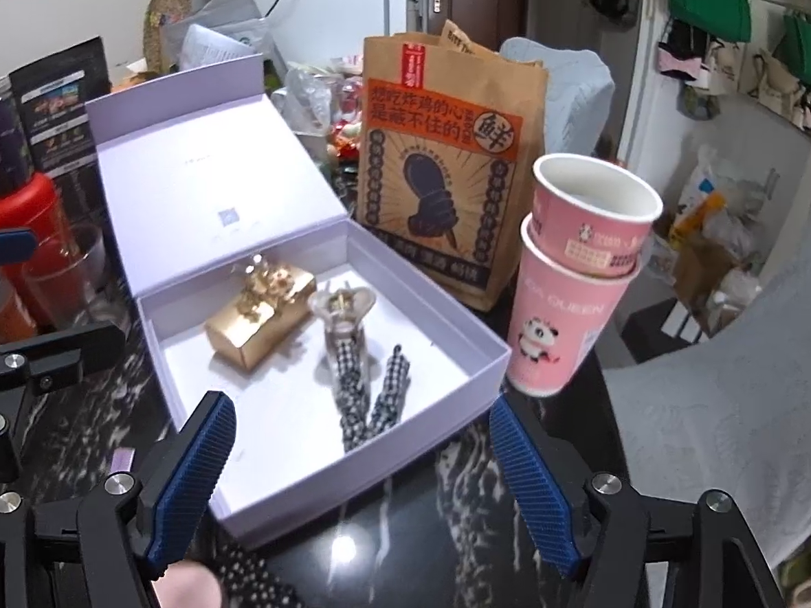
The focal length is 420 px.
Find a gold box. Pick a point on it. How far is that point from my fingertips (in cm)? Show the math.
Where the fingertips would meet: at (367, 398), depth ~ 12.9 cm
Gold box: at (251, 326), depth ~ 33.1 cm
Forward = object depth - fingertip depth = 33.1 - 12.9 = 20.2 cm
Right of the fingertips ~ -9.1 cm
Down from the fingertips ~ -0.1 cm
Distance = sqrt(forward**2 + right**2 + down**2) = sqrt(20.2**2 + (-9.1)**2 + (-0.1)**2) = 22.2 cm
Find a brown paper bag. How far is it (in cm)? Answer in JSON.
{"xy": [453, 121], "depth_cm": 31.2}
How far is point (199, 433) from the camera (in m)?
0.09
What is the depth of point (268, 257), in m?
0.39
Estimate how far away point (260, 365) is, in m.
0.34
